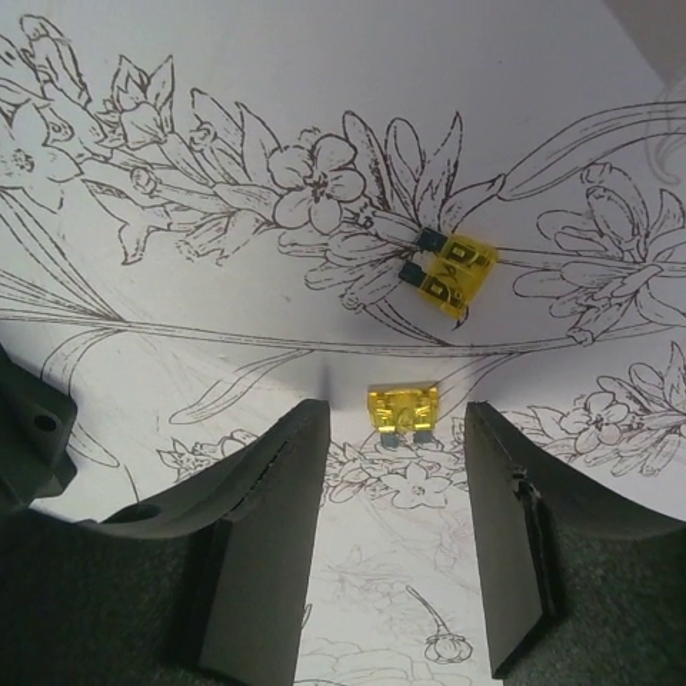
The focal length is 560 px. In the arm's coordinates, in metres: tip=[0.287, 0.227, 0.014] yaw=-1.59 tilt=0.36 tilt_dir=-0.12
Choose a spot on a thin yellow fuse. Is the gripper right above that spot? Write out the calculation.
Thin yellow fuse: pixel (462, 265)
Going straight down, the gripper lands at: (383, 404)
Offset right in the image ≈ 0.019 m
Offset up in the image ≈ 0.040 m
Image right, in the arm's axes = (cos(yaw), sin(yaw)) = (cos(-1.59), sin(-1.59)) = (-0.019, -1.000)
Image up, in the arm's axes = (-sin(yaw), cos(yaw)) = (1.000, -0.019)
Move = offset right × image right + offset up × image up = 0.019 × (-0.019, -1.000) + 0.040 × (1.000, -0.019) = (0.040, -0.020) m
New position = tip + move = (0.287, 0.227) + (0.040, -0.020) = (0.327, 0.207) m
Length of the move = √(0.040² + (-0.020)²) = 0.045 m
Lined up (within 0.02 m)? 0.045 ≥ 0.02, so no
